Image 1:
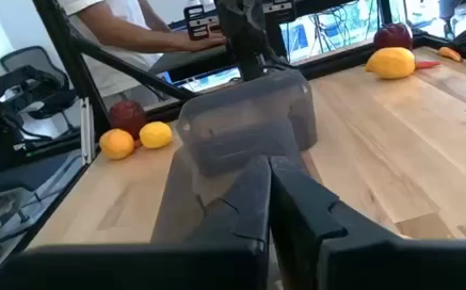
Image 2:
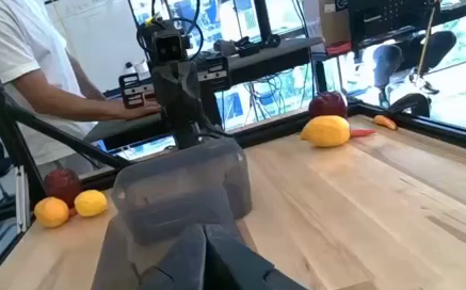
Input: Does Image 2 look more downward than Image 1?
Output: no
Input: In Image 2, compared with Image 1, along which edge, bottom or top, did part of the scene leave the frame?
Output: bottom
